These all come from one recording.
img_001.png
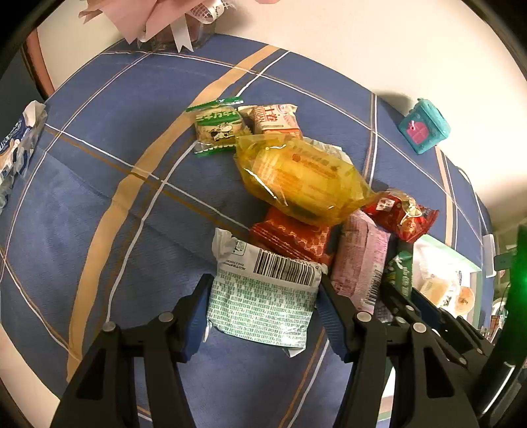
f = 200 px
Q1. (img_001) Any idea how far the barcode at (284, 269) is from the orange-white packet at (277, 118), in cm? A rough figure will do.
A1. 15 centimeters

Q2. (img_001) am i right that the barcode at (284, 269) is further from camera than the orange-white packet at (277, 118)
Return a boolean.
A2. False

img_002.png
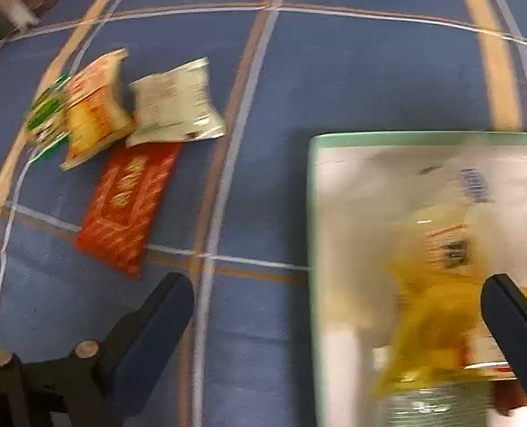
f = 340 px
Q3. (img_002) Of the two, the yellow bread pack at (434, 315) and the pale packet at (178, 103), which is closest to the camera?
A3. The yellow bread pack

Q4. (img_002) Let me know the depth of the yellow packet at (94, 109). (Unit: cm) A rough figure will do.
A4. 22 centimeters

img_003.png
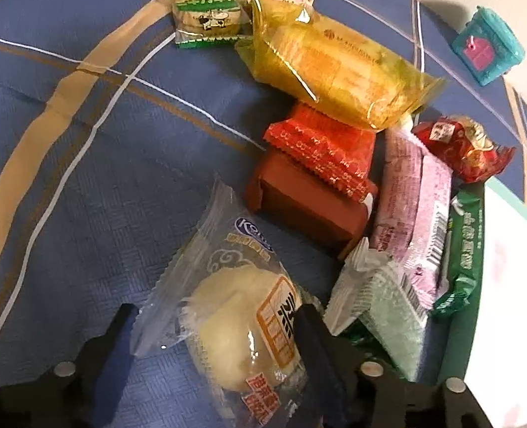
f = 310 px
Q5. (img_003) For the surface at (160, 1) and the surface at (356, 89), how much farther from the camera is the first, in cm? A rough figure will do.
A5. 6 centimeters

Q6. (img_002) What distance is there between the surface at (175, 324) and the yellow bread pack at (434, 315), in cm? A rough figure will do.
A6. 10 centimeters

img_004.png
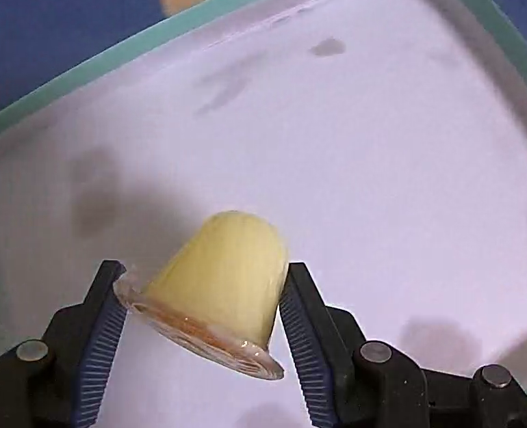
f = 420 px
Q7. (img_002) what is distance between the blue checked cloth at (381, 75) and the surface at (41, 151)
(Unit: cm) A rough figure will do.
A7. 29 centimeters

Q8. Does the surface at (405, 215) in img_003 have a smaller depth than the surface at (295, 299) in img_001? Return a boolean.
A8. False

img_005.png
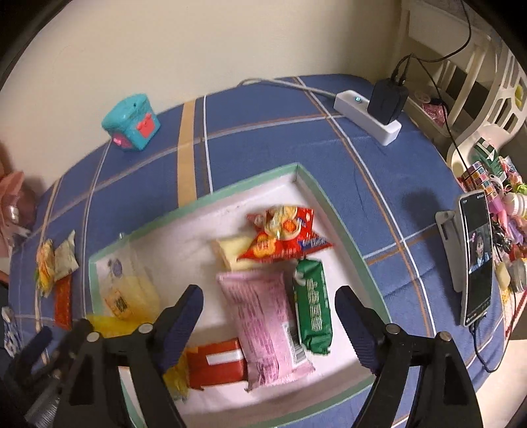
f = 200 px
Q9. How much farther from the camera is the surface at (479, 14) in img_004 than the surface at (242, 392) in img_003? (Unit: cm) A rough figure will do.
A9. 8 centimeters

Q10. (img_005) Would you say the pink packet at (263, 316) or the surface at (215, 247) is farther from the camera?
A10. The surface at (215, 247)

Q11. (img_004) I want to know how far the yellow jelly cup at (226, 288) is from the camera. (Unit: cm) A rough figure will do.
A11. 10 centimeters

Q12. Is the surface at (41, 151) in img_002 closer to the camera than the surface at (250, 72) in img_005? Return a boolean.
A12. True

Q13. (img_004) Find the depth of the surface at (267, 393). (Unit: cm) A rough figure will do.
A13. 17 centimeters

